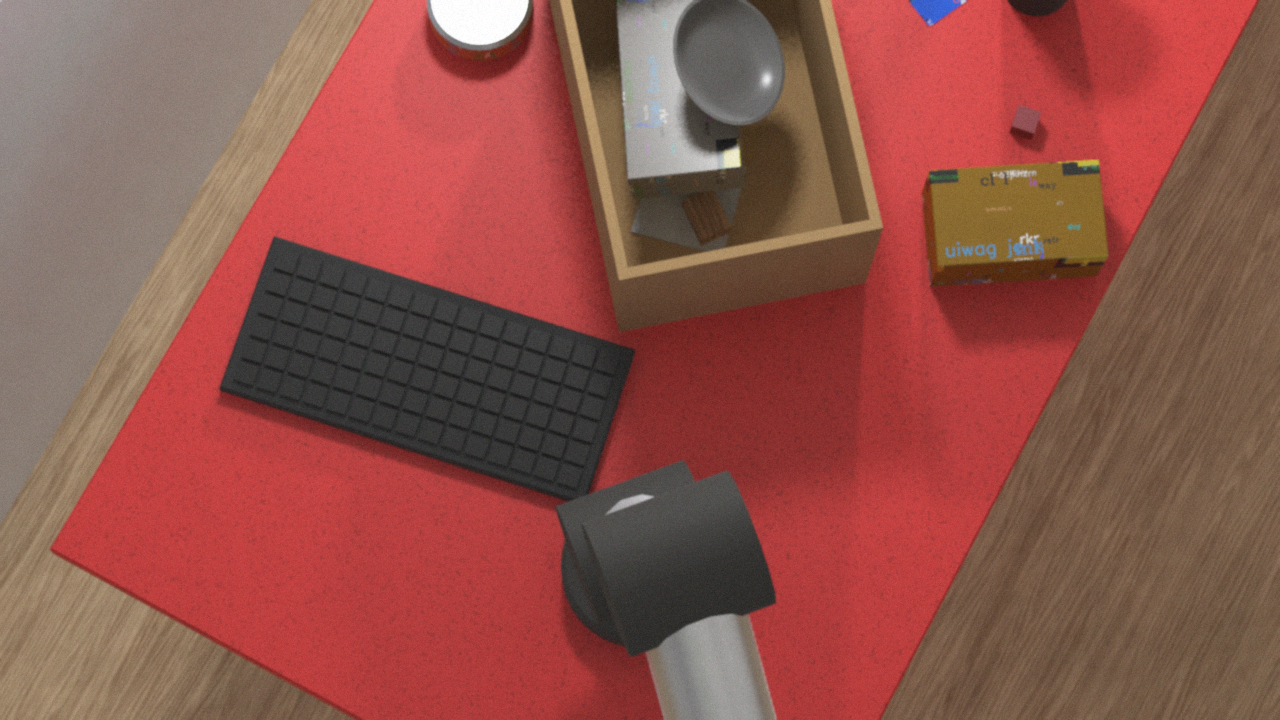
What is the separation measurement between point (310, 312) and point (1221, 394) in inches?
42.10

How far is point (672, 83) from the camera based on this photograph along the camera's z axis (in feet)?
8.227

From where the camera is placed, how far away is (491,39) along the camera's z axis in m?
2.564

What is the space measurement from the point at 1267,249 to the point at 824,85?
87.8 centimetres

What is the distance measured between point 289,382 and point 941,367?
1.682ft

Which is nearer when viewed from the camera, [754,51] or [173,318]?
[754,51]

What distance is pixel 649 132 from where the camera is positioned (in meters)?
2.496

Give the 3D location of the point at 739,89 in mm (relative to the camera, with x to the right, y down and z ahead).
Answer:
(77, -210, 2498)

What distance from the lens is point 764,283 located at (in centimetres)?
248.8

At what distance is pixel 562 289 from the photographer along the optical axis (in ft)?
8.386

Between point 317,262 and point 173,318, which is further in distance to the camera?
point 173,318

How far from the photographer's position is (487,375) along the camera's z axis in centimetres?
252.6

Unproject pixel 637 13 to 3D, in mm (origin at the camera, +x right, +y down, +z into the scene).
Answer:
(-2, -272, 2532)

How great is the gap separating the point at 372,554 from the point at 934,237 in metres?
0.502

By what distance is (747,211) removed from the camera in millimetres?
2568

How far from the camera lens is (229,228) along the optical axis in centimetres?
322.7
